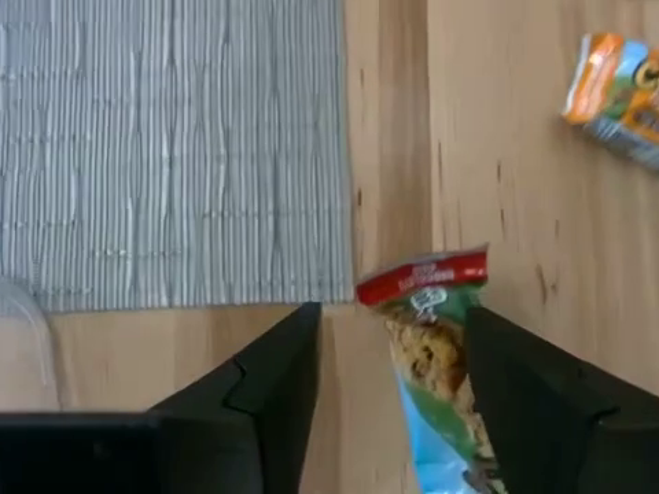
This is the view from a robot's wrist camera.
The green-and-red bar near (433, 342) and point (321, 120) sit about 87 millimeters from each other.
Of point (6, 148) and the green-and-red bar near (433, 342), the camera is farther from point (6, 148).
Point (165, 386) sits 157 millimeters from the camera.
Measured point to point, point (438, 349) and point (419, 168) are 64 millimeters apart.
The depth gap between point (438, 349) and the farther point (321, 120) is 29 millimeters.
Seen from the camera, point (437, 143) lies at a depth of 157 millimeters.
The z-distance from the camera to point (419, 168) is 157 millimeters.
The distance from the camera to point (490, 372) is 87 millimeters.
